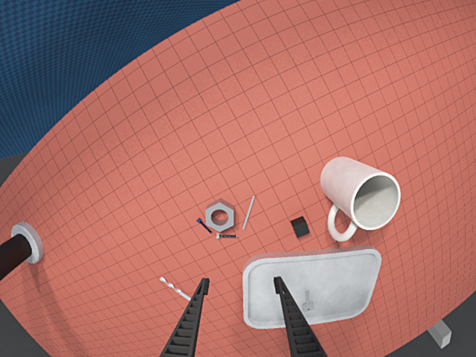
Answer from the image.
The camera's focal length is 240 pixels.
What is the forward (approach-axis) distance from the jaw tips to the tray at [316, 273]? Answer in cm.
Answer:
It's 17.7 centimeters.
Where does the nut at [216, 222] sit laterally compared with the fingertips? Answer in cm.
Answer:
It comes to 3.3 centimeters left.
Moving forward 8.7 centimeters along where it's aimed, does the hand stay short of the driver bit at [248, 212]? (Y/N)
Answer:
Y
